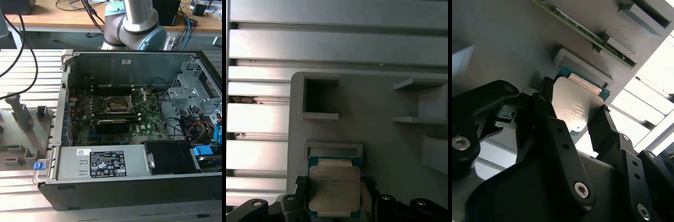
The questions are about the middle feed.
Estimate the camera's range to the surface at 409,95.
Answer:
197mm
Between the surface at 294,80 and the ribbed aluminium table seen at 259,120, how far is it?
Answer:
57mm
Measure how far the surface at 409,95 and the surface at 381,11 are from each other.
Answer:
95mm
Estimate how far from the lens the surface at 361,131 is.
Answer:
193mm
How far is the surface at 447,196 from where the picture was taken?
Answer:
200mm
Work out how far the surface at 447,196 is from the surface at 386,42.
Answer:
177mm
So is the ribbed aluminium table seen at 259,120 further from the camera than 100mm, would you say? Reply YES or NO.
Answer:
YES
